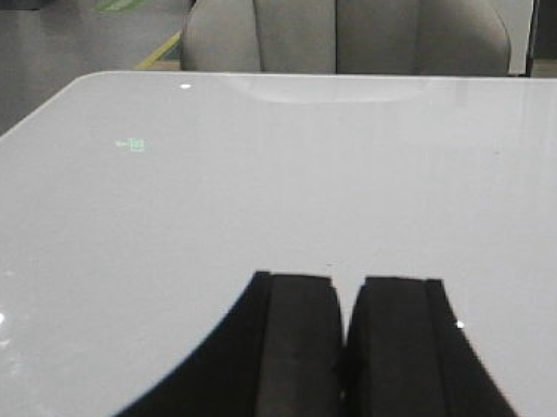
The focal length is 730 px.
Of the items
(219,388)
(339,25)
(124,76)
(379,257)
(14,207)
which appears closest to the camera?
(219,388)

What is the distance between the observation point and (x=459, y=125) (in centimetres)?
72.8

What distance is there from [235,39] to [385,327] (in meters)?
1.026

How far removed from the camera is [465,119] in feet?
2.430

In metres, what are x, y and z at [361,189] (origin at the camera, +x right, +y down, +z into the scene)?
(0.069, -0.016, 0.600)

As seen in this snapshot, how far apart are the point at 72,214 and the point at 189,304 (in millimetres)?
165

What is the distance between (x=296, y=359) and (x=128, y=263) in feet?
1.389

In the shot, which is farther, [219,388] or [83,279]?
[83,279]

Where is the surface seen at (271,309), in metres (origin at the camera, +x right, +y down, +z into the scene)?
(-0.001, 0.014, 0.105)

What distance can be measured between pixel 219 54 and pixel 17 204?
0.533 meters

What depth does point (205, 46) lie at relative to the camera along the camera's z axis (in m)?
1.049

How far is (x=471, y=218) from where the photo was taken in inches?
21.46

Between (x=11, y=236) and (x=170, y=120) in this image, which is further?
(x=170, y=120)

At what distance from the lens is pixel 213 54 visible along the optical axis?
3.464 ft

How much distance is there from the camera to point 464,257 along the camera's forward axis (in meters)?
0.495

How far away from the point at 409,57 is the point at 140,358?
82.3 centimetres

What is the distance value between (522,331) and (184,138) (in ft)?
1.315

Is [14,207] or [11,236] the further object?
[14,207]

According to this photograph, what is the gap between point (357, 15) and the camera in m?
1.141

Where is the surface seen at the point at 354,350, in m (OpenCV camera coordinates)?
(0.010, 0.019, 0.097)

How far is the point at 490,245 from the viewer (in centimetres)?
50.8

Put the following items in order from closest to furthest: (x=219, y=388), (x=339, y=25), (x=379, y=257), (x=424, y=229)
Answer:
(x=219, y=388) → (x=379, y=257) → (x=424, y=229) → (x=339, y=25)

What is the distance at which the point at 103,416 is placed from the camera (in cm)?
37.3
